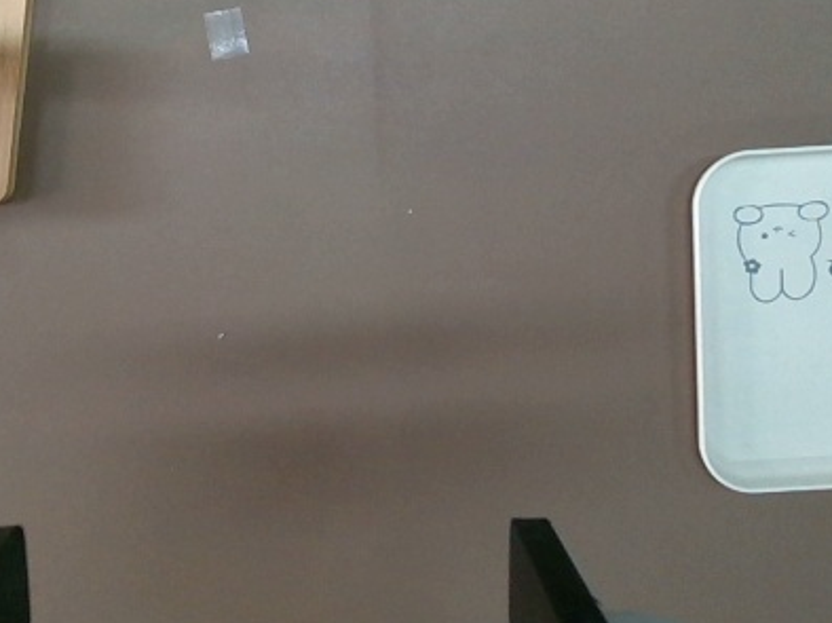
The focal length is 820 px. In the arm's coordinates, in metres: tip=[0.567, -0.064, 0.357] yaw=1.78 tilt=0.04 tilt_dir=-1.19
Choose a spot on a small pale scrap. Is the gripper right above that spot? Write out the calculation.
Small pale scrap: pixel (227, 34)
Where the gripper would land: (333, 273)
Offset right in the picture ≈ -0.065 m
Offset up in the picture ≈ 0.153 m
Picture right, in the arm's axes = (cos(yaw), sin(yaw)) = (cos(1.78), sin(1.78)) = (-0.208, 0.978)
Picture up, in the arm's axes = (-sin(yaw), cos(yaw)) = (-0.978, -0.208)
Move = offset right × picture right + offset up × picture up = -0.065 × (-0.208, 0.978) + 0.153 × (-0.978, -0.208) = (-0.136, -0.095) m
Goal = tip + move = (0.567, -0.064) + (-0.136, -0.095) = (0.431, -0.159) m
Distance to move = √((-0.136)² + (-0.095)²) = 0.166 m
Lined up (within 0.02 m)? 0.166 ≥ 0.02, so no
